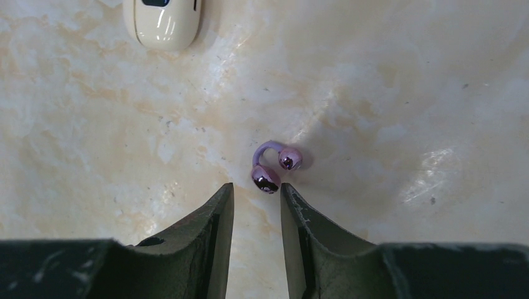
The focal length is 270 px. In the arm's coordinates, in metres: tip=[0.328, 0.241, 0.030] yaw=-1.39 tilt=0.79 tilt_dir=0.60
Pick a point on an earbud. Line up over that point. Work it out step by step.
Earbud: at (265, 177)
Spot straight below the gripper: (260, 186)
Error right in the image ~ 0.002 m
Error up in the image ~ 0.006 m
Image right, in the arm's axes = (cos(yaw), sin(yaw)) = (cos(-1.39), sin(-1.39)) = (0.180, -0.984)
Image up, in the arm's axes = (-sin(yaw), cos(yaw)) = (0.984, 0.180)
Move = error right * image right + error up * image up = 0.002 * (0.180, -0.984) + 0.006 * (0.984, 0.180) = (0.006, -0.001) m
New position = tip + move = (0.328, 0.241) + (0.006, -0.001) = (0.334, 0.240) m
Length of the move = sqrt(0.006**2 + (-0.001)**2) = 0.006 m
Lined up before moving (within 0.02 m)? 0.006 < 0.02, so yes
